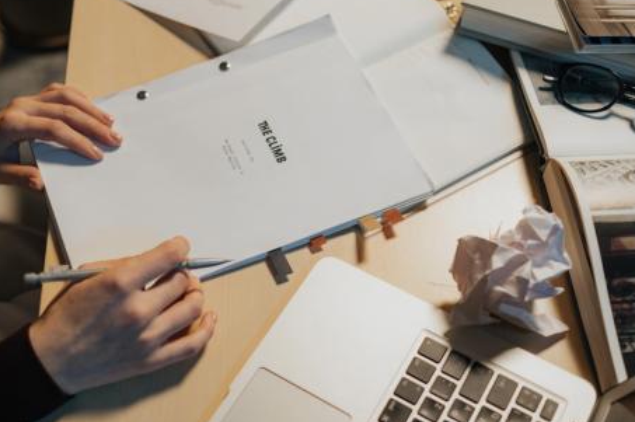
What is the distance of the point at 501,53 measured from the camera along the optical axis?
2.45 ft

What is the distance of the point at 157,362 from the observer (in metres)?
0.51

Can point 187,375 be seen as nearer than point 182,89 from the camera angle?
Yes

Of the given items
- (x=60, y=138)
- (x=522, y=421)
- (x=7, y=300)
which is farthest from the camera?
(x=7, y=300)

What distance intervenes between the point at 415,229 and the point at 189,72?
297mm

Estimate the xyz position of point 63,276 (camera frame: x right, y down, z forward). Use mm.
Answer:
(-222, 57, 534)

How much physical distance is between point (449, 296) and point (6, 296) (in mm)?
540

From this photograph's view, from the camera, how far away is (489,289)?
536 mm

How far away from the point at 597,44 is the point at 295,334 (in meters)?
0.43

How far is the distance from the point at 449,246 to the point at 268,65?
28 cm

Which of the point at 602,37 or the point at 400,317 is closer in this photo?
the point at 400,317

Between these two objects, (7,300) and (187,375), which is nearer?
(187,375)

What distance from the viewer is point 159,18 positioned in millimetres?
751

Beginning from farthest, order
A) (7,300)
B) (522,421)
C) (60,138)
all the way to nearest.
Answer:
(7,300) > (60,138) > (522,421)

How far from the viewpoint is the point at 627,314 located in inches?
21.0

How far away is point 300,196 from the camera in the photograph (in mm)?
605

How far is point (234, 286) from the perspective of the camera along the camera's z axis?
572 mm

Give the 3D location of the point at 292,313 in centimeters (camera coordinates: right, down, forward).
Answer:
(-2, 9, 56)

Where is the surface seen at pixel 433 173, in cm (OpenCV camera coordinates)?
(12, -4, 63)

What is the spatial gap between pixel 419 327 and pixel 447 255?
0.09m

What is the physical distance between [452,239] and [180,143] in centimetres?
29

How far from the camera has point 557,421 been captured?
0.51m

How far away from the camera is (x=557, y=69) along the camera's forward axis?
71cm
